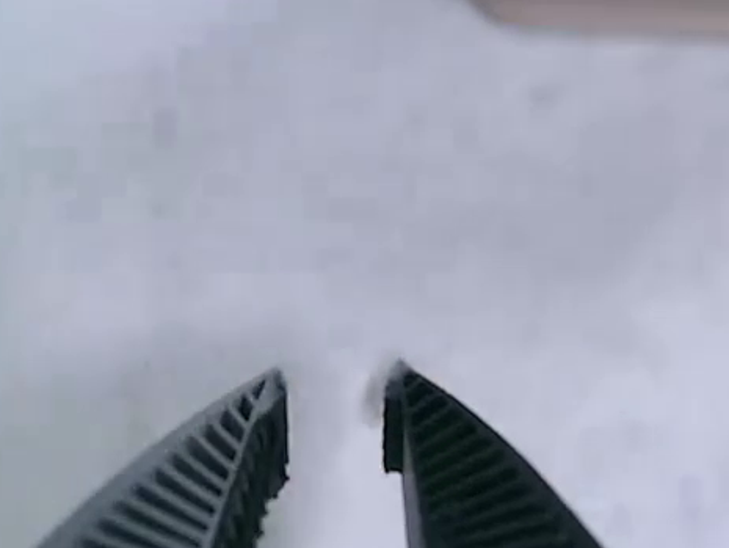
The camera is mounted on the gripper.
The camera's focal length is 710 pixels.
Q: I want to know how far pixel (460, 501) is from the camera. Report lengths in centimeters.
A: Approximately 9.6 cm.
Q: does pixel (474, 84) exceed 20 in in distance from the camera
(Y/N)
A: N
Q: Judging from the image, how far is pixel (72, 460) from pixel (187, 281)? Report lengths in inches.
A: About 2.0 in.
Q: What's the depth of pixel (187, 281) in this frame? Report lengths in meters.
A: Roughly 0.181 m from the viewpoint.
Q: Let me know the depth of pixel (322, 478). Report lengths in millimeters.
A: That's 163 mm.
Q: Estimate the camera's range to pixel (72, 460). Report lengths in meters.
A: It's 0.165 m away.
